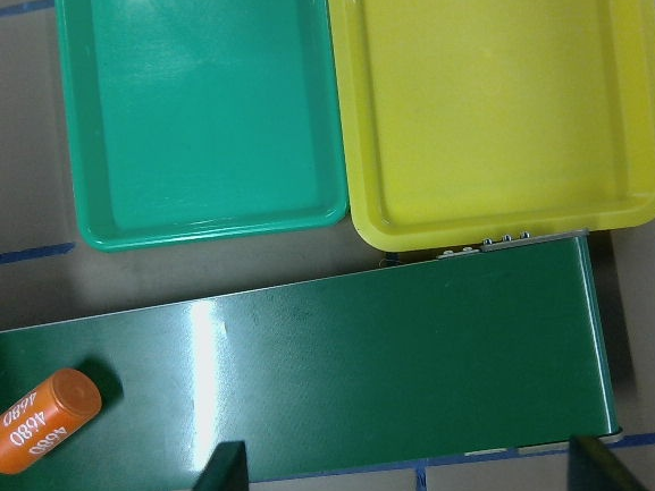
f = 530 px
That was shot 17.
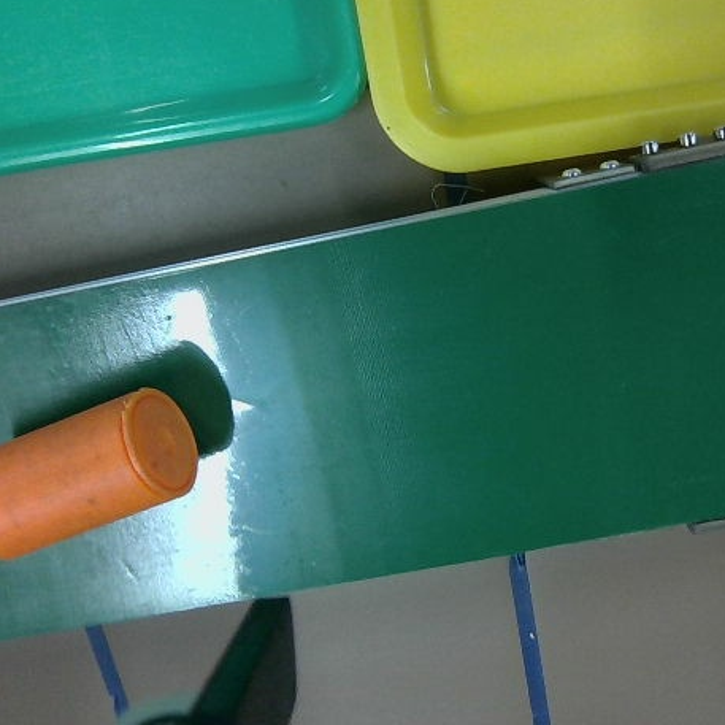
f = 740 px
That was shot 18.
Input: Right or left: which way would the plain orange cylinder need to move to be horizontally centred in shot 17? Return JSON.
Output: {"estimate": "right"}
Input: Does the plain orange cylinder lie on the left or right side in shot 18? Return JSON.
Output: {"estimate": "left"}
